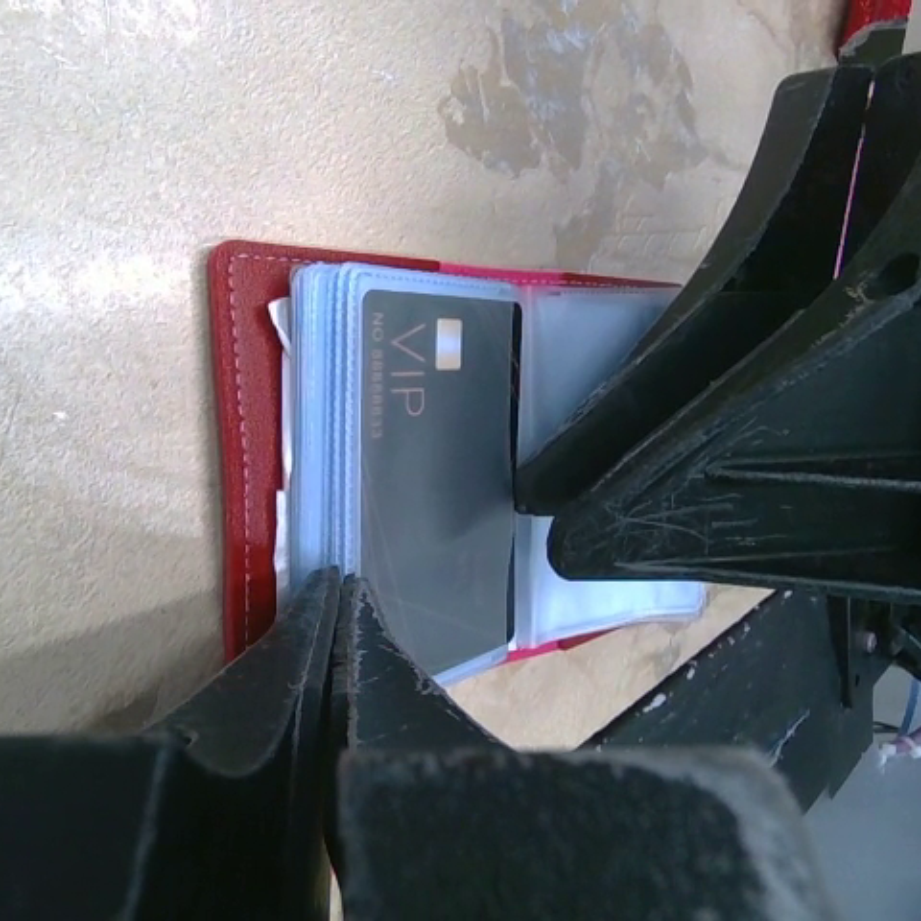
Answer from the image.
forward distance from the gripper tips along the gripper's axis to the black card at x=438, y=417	0.035 m
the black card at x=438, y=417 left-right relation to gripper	right
